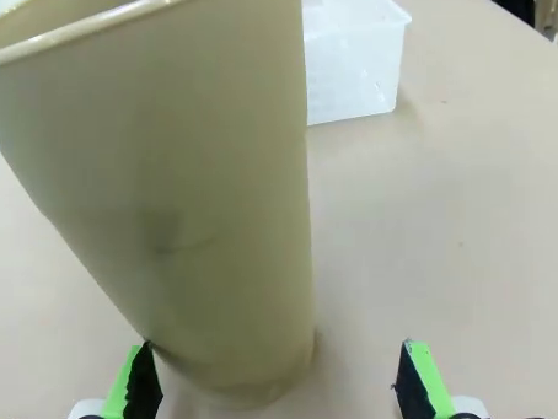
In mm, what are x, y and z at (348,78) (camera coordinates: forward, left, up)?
(295, -47, 90)

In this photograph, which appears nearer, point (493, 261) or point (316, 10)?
point (493, 261)

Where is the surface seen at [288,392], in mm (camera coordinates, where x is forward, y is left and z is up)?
(174, -4, -75)

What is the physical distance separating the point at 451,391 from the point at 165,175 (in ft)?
0.474

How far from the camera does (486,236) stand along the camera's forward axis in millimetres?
219

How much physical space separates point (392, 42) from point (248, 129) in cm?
22.7

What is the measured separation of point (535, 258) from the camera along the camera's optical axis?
0.203 m

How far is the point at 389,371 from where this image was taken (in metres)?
0.174

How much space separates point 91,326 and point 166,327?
111mm

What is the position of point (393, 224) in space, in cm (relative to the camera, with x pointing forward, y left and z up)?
(23.6, -6.2, -0.8)

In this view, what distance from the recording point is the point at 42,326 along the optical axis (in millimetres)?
216

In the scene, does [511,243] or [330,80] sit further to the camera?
[330,80]

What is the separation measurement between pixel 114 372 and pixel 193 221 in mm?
133

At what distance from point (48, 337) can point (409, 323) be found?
18.3 cm

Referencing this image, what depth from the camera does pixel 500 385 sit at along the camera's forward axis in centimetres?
15.9

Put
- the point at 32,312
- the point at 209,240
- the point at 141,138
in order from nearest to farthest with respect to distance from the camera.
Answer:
the point at 141,138 < the point at 209,240 < the point at 32,312

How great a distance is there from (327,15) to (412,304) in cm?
39.4

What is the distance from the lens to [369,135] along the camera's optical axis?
0.301 m

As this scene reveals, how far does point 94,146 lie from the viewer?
7.6cm

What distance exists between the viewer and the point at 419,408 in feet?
0.364

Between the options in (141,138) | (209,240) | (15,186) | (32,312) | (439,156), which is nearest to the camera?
(141,138)

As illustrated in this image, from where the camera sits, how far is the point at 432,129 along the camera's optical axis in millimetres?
296
